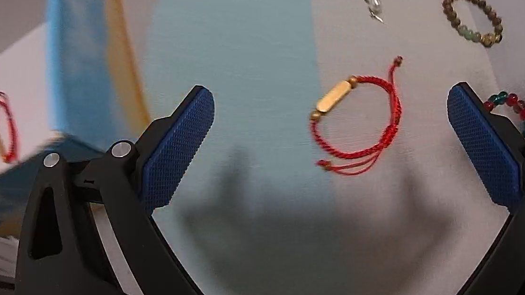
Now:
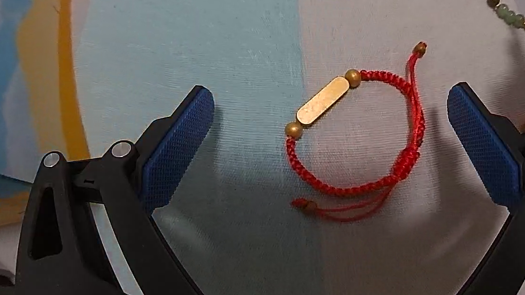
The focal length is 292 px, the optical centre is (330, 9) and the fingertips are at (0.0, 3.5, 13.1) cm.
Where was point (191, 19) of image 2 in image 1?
[235, 45]
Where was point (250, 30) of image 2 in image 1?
[279, 50]
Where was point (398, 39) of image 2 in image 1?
[383, 54]
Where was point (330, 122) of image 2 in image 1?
[338, 111]
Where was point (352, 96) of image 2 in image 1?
[353, 93]
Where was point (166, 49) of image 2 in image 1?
[217, 68]
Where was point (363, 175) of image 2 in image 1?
[362, 144]
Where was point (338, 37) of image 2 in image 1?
[342, 54]
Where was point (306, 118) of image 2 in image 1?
[323, 108]
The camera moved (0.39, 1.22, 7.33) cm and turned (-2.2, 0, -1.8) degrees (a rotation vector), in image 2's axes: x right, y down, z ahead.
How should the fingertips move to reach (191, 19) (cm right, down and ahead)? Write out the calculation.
In image 1: (235, 45)
Lens distortion: too large to triangulate
Depth ≈ 15.5 cm
Right of the camera ≈ -8.0 cm
Down from the camera ≈ 0.6 cm
Offset = (right, down, depth) − fingertips = (-8.0, 0.6, 15.5) − (0.0, 3.5, 13.1) = (-8.0, -2.9, 2.4) cm
Between the fingers? no
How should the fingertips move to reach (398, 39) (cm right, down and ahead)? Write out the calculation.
In image 1: (383, 54)
Lens distortion: small
Without the rotation = (383, 54) rotated by (2.2, 0, 1.8) degrees = (381, 44)
Disparity in x = 381 − 398 = -17 px
Pixels from centre = 381 − 330 = 51 px
Depth = (focal length × move right − pixels from centre × move ahead) ÷ disparity = (292 × 0.39 − 51 × 7.33) ÷ (-17) = (113.88 − 373.83) ÷ (-17) = -259.95 ÷ (-17) = 15.3 cm
Right of the camera = (x − centre x) × depth ÷ focal length = (398 − 330) × 15.3 ÷ 292 = 3.6 cm
Down from the camera = (y − centre y) × depth ÷ focal length = (39 − 9) × 15.3 ÷ 292 = 1.6 cm
Offset = (right, down, depth) − fingertips = (3.6, 1.6, 15.3) − (0.0, 3.5, 13.1) = (3.6, -1.9, 2.2) cm
Between the fingers? no
